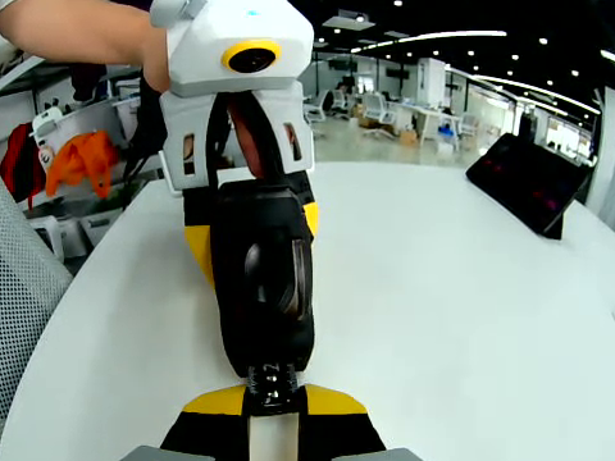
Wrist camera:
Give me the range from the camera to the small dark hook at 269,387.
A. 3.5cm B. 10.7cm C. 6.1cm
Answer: B.
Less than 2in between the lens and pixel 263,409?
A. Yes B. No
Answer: B.
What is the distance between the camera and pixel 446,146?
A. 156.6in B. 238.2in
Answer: A.
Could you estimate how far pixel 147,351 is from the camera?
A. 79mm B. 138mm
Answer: B.
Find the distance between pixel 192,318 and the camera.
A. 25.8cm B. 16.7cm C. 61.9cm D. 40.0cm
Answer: B.
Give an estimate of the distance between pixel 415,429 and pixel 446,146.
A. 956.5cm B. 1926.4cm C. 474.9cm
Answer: C.
